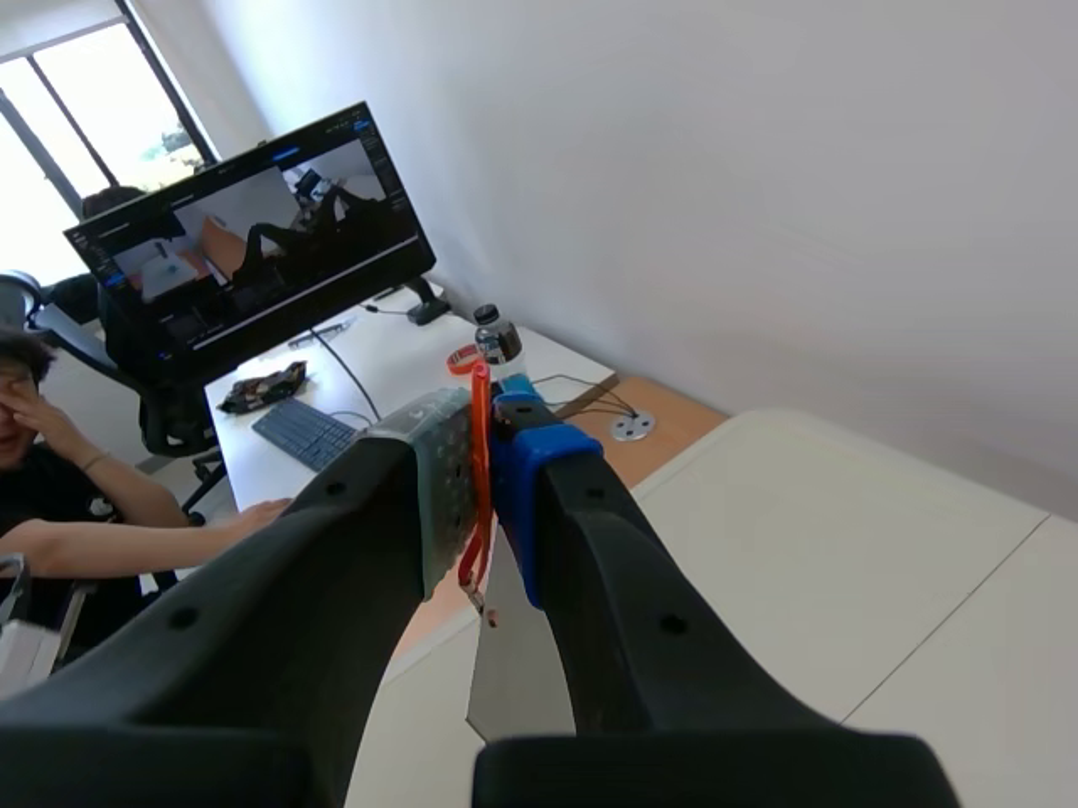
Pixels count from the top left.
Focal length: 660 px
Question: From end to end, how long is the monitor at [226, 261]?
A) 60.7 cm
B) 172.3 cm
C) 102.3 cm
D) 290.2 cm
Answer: A

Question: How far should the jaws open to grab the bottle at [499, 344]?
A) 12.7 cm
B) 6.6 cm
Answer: B

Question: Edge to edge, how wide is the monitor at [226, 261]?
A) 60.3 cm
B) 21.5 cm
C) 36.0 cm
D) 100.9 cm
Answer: C

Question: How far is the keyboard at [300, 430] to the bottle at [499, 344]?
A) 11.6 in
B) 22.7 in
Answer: B

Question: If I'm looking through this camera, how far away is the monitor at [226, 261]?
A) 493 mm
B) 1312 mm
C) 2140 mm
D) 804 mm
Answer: B

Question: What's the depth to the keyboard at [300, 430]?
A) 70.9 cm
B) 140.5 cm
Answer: B

